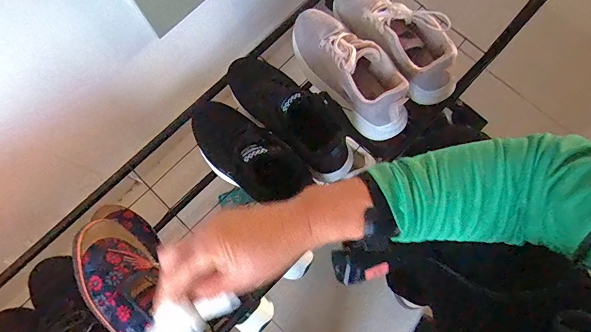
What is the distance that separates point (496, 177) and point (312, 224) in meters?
0.16

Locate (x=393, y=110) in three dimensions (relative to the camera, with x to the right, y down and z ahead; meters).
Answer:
(0.142, -0.081, 0.533)

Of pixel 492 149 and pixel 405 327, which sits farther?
pixel 405 327

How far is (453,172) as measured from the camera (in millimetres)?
319

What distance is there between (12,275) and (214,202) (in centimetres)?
38.3

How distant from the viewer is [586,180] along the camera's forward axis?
274mm

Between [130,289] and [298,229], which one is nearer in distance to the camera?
[298,229]

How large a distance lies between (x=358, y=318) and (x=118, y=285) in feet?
1.84

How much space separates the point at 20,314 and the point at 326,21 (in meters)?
0.61

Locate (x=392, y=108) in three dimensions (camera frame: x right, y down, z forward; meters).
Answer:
(0.140, -0.082, 0.531)

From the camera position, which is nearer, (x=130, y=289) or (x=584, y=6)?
(x=130, y=289)

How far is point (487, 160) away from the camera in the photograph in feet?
1.05

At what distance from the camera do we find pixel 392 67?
0.54 metres

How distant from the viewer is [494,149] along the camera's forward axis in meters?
0.32

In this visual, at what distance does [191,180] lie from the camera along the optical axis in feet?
3.05

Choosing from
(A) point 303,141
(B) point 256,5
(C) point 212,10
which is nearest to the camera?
(A) point 303,141

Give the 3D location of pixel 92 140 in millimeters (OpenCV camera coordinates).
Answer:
(-403, -50, 741)

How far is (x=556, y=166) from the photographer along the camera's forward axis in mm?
295

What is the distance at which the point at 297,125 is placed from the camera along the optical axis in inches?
19.98

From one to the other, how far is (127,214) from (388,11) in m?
0.49

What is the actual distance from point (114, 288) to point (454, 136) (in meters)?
0.69

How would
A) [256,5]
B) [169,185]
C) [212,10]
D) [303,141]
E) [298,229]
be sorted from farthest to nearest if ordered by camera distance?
[169,185], [256,5], [212,10], [303,141], [298,229]

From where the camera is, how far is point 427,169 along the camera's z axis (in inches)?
12.82
